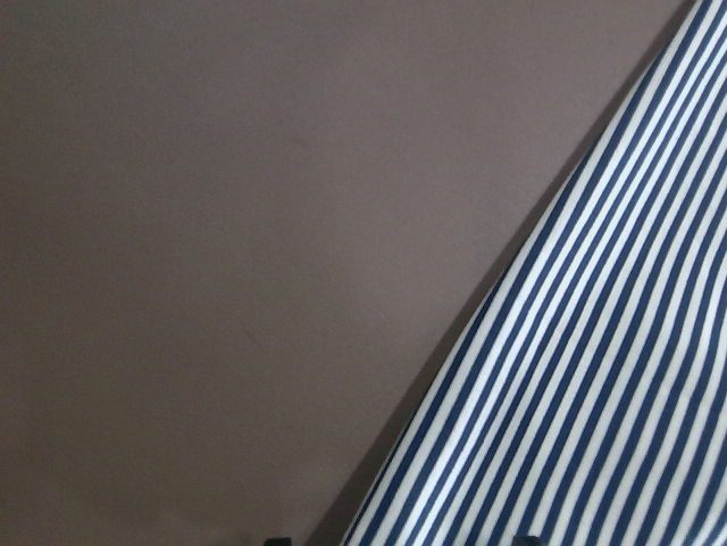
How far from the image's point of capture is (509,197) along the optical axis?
7.33 inches

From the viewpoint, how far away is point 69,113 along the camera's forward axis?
0.18 m

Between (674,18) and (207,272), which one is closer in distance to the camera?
(207,272)

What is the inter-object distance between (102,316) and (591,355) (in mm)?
160

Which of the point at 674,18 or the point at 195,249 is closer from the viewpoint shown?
the point at 195,249

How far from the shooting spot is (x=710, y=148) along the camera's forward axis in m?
0.19

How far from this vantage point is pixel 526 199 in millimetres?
187

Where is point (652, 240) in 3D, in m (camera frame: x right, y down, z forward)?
(0.101, -0.012, 0.185)

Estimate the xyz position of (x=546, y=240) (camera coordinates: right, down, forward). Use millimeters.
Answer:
(63, -12, 183)

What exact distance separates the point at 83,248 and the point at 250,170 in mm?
59

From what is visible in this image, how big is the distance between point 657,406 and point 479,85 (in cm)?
12.6

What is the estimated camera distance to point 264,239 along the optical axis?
0.18m

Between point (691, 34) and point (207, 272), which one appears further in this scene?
point (691, 34)

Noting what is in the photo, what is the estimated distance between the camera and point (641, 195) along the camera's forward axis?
0.19 m

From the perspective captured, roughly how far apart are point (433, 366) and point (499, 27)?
4.96 inches

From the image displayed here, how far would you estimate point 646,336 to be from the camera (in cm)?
17.8

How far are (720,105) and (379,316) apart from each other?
150mm

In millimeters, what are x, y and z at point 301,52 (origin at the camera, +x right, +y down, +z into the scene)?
(-22, -79, 186)

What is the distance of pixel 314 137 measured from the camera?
0.18 meters

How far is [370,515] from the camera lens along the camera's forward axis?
165mm

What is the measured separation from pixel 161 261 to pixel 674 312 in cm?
17.2
